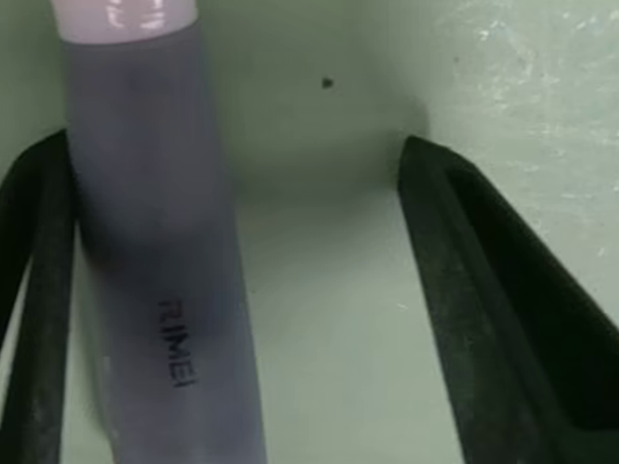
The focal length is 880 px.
Compare the depth of the peeler at 169,249 and the spot at 263,422; which is closer to the camera?

The peeler at 169,249

Give me the direct distance from the spot at 510,176 to the peeler at 169,249. No need to be exact. Don't use digits.

Five centimetres

Between the spot at 241,217 and the spot at 514,131, how far is it? No need to be exact. Don't use digits.

Four centimetres

Say how far the spot at 555,46 is from the spot at 263,422. No need to be exact. Don't use digits.

Seven centimetres

Camera-to-spot at 286,267 range? No need to be exact. Don't use digits.

Thirteen centimetres

Report the depth value at the spot at 376,177. No need to be exact. Don't use digits.

Twelve centimetres

Estimate how far from the lens the spot at 555,46 is. No need to be exact. Don't use digits.

Twelve centimetres

What's the distance between the spot at 286,267 and the spot at 376,177? No need to be exact. Don't use digits.

Two centimetres

